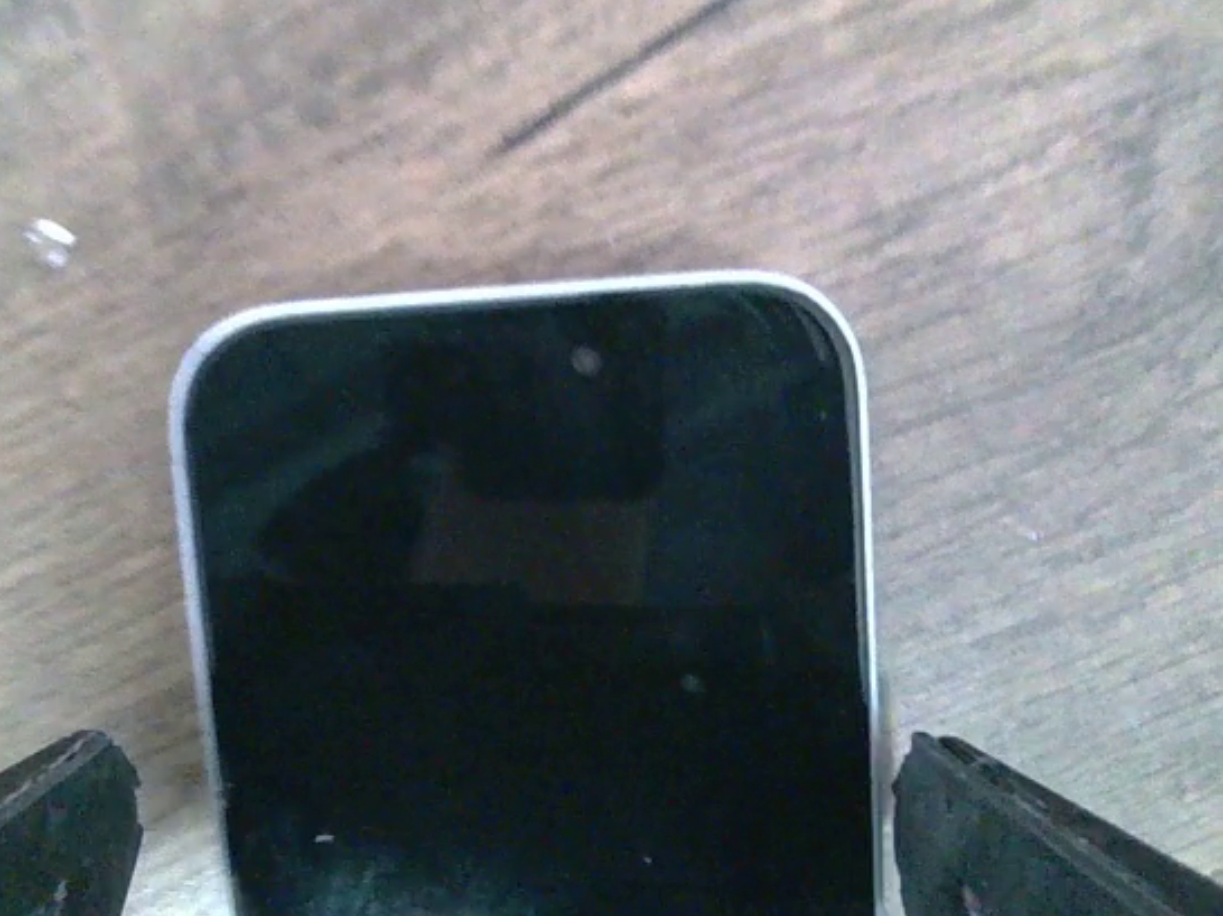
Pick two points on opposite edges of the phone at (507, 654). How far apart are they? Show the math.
Physical size ≈ 7.3 cm
Endpoints: (196, 667), (870, 639)
Size in pixels = sqrt((870 - 196)^2 + (667 - 639)^2) = 675 px
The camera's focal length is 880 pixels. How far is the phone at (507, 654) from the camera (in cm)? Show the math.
Distance from the camera = focal length * physical size / size in pixels = 880 * 7.3 / 675 = 9.5 cm
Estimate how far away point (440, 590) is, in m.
0.093
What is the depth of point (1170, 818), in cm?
10.3
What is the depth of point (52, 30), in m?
0.098
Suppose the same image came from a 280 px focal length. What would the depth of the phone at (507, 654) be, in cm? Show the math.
Distance from the camera = focal length * physical size / size in pixels = 280 * 7.3 / 675 = 3.0 cm
